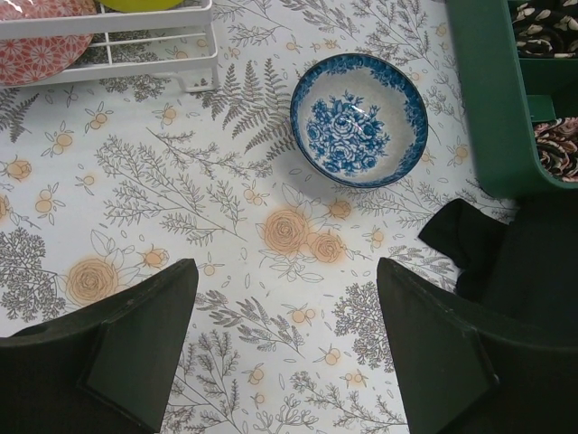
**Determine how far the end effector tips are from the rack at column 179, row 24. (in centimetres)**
19.0cm

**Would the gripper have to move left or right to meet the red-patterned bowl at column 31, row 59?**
left

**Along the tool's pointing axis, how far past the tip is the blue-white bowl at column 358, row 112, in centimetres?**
21.8cm

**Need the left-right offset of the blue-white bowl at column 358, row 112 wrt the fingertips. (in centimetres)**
right by 6.6cm

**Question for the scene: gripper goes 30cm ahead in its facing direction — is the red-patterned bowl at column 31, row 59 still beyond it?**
no

